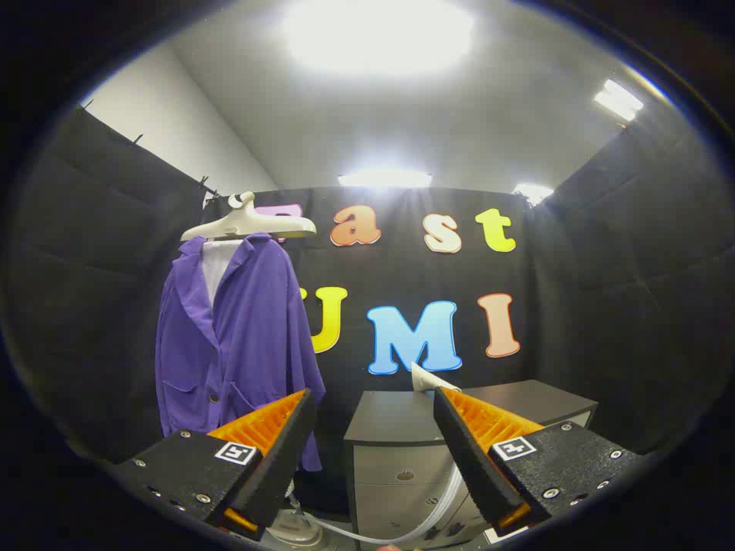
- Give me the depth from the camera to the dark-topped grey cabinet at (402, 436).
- 0.35 m.
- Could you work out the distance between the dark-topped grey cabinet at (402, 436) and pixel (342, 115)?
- Around 2.84 m, point to point.
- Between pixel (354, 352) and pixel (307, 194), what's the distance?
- Close to 0.90 m.
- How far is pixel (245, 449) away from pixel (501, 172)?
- ~3.52 m
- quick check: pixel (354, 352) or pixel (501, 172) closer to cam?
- Closer: pixel (354, 352)
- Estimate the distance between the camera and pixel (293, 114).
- Somewhere near 2.04 m.
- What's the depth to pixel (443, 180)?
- Roughly 3.05 m from the viewpoint.
